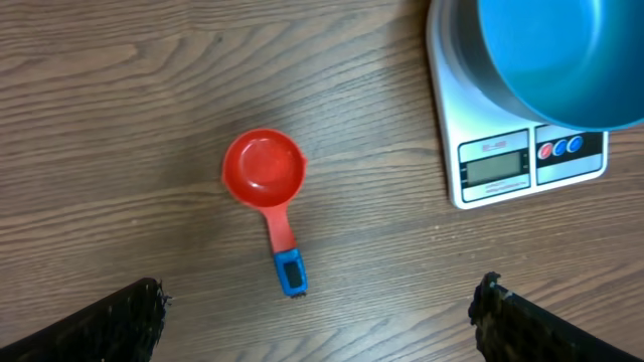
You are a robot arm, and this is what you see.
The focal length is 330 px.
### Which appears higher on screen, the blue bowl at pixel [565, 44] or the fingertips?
The blue bowl at pixel [565, 44].

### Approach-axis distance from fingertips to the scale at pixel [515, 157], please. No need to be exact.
About 201 millimetres.

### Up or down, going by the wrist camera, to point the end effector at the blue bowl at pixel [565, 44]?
Up.

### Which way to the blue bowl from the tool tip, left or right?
Right.

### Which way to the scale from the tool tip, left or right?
Right.

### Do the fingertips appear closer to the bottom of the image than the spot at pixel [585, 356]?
No.

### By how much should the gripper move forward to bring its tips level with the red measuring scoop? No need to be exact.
About 188 millimetres.

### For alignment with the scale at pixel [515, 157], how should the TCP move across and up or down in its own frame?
173 millimetres to the right and 36 millimetres down.

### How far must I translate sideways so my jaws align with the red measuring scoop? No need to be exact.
49 millimetres to the left.

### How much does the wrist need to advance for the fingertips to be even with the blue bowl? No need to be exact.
About 217 millimetres.

